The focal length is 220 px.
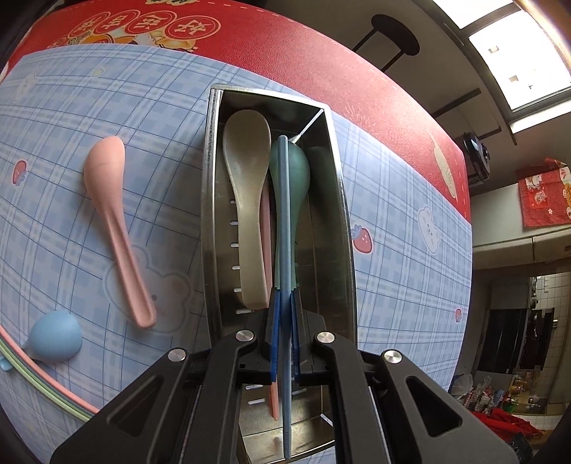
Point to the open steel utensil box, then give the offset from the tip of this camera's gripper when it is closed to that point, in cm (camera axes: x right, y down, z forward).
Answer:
[207, 199], offset (-4.0, -5.5, -2.0)

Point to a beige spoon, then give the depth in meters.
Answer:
(246, 193), 0.144 meters

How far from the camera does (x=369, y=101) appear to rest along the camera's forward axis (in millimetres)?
249

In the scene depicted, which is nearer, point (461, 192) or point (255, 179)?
point (255, 179)

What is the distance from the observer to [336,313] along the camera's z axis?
147 millimetres

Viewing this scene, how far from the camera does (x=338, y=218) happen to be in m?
0.145

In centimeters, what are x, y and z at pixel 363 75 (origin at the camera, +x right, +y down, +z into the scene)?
(12.5, -25.7, 26.0)

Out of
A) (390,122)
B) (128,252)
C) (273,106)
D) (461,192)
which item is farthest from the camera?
(461,192)

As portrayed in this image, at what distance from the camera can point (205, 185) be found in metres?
0.112

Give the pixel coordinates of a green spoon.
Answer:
[294,172]

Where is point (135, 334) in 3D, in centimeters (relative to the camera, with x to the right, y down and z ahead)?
(-10.2, 6.7, 11.5)

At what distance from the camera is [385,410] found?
1.99 inches

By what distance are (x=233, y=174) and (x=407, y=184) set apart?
0.716 feet

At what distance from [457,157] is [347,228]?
1.476 ft

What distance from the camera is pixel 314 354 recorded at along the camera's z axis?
0.245 feet

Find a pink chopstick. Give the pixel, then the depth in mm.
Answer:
(265, 228), 145 mm

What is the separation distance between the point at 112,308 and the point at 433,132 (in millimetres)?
528

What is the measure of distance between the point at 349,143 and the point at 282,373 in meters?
0.219

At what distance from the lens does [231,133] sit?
145 millimetres

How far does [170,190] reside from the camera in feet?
0.459

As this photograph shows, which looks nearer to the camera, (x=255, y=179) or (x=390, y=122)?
(x=255, y=179)
